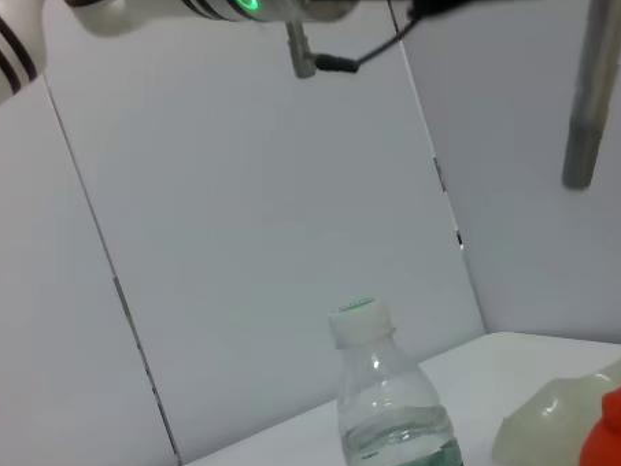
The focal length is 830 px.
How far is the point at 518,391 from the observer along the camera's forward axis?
2.526 feet

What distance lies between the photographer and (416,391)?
426 mm

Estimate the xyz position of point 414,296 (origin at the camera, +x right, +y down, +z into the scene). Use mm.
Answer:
(124, 76, 979)

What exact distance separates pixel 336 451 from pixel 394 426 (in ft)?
1.177

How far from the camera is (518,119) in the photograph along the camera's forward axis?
853 millimetres

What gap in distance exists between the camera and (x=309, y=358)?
925mm

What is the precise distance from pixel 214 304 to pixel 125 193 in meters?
0.147

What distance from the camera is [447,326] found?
995 millimetres

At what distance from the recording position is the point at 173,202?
87.1 cm

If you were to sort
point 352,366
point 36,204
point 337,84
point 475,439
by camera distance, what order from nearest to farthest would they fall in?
point 352,366 → point 475,439 → point 36,204 → point 337,84

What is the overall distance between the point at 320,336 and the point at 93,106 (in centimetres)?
34.2

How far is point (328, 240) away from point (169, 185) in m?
0.188

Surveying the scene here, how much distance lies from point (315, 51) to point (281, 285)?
266 millimetres

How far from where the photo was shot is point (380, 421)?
1.379 ft

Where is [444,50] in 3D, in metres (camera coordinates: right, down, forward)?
(0.149, -0.203, 0.924)

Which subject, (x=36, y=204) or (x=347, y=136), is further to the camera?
(x=347, y=136)

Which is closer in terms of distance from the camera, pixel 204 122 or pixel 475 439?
pixel 475 439

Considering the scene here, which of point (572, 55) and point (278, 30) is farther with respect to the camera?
point (278, 30)

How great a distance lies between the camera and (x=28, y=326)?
0.821m

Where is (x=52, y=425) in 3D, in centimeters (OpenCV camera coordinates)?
(-25.3, 19.0, 82.7)

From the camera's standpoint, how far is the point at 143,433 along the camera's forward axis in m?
0.859

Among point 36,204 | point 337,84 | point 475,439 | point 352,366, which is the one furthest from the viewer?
point 337,84

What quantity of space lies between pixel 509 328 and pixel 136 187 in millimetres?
460
